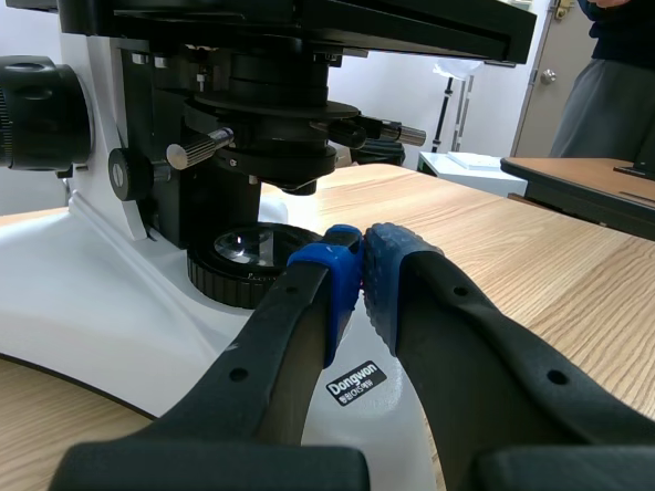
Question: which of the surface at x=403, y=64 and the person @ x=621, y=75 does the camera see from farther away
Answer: The surface at x=403, y=64 lies farther out.

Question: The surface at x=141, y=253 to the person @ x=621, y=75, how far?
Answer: Close to 113.4 centimeters.

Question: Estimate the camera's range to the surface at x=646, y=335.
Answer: 32.0 centimeters.

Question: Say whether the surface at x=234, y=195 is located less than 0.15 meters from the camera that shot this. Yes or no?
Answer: No.

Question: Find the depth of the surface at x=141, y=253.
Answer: Its depth is about 19.7 centimeters.

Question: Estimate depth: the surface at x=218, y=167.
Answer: Roughly 19.4 centimeters.

